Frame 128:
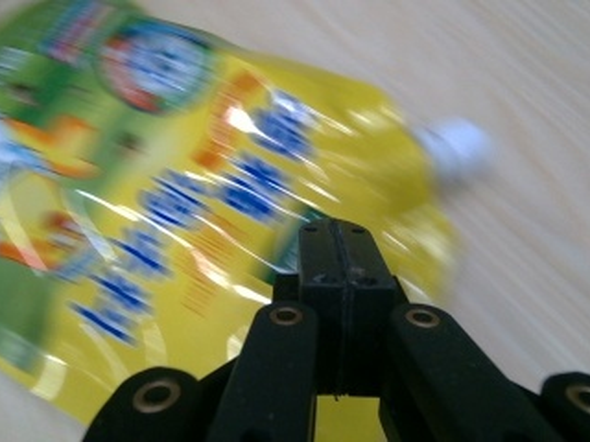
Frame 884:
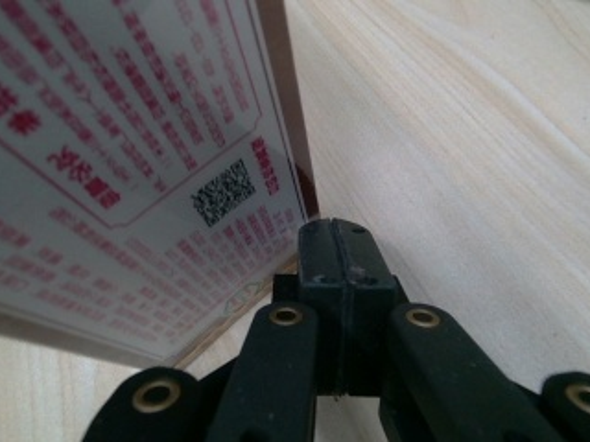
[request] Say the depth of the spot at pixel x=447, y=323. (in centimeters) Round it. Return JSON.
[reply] {"value_cm": 7}
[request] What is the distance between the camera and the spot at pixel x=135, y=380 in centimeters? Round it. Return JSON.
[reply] {"value_cm": 6}
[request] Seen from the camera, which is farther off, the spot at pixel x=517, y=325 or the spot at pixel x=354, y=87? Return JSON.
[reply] {"value": "spot at pixel x=354, y=87"}
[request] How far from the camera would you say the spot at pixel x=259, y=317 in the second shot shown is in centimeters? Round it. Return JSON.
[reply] {"value_cm": 7}
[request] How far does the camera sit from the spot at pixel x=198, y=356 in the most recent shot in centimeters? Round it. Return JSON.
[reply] {"value_cm": 11}
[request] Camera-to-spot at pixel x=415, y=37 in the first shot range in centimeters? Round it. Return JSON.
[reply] {"value_cm": 18}
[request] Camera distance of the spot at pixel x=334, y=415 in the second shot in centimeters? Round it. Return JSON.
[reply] {"value_cm": 11}
